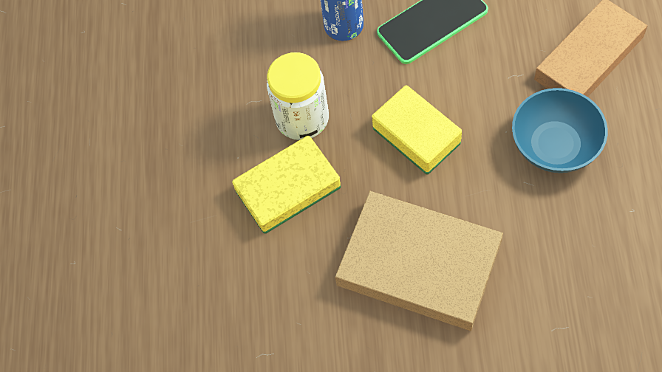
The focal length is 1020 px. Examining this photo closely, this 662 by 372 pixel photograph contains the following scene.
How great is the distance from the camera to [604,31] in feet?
4.26

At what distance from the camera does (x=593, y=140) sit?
124.6 cm

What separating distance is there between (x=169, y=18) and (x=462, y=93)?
0.41m

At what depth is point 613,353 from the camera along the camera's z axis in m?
1.15

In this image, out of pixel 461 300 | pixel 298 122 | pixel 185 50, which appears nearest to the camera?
pixel 461 300

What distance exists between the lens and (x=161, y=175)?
4.227 ft

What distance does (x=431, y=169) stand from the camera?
4.115ft

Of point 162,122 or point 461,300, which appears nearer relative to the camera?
point 461,300

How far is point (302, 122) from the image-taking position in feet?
4.09

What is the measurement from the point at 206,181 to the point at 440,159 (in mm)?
293

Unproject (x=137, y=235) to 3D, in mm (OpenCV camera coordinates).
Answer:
(-237, 60, 1255)

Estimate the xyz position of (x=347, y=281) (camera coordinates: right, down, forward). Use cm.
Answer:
(1.9, 11.0, 117.8)

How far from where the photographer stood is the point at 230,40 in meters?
1.37

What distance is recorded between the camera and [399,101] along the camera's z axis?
1.27 metres

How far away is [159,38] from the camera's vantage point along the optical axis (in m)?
1.38

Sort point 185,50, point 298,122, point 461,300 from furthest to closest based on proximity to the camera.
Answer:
point 185,50 > point 298,122 > point 461,300

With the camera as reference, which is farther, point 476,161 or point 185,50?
point 185,50

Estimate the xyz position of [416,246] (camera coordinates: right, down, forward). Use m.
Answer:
(0.099, 0.070, 1.189)

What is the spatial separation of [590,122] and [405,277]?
30.7 cm

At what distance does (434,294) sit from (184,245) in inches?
12.30

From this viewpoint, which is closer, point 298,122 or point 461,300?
point 461,300

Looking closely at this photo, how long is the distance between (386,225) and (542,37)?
346mm

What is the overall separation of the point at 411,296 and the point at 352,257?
8.2 centimetres
